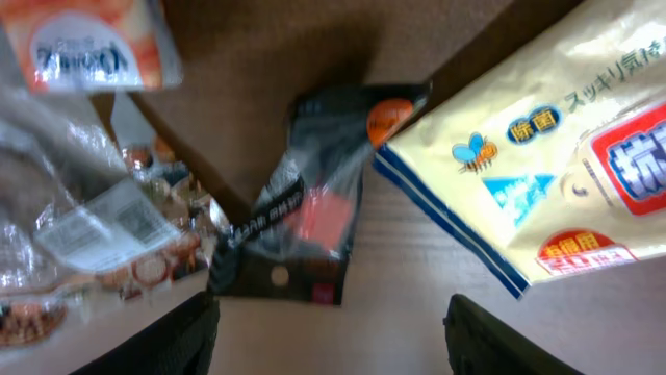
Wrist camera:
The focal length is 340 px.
Suppose an object were set at the exact midpoint of the yellow-white packet at pixel <541, 156> and the dark snack packet at pixel <302, 225>. Would it show up left of the yellow-white packet at pixel <541, 156> in the image?
A. yes
B. no
A
Which border of the frame, right or left, lies furthest from the yellow-white packet at pixel <541, 156>?
A. right
B. left
B
